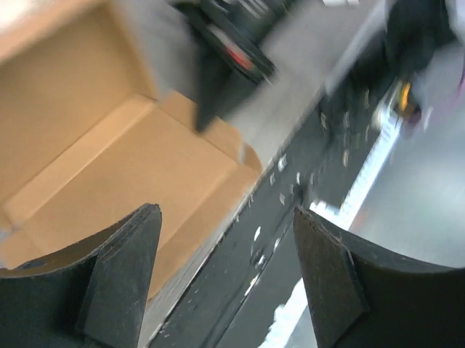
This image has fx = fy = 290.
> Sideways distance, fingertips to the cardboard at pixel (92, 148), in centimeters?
Left by 15.1 centimeters
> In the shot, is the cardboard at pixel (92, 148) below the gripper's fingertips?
No
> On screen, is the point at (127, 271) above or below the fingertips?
Below
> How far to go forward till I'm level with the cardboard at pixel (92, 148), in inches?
Around 5.6 inches
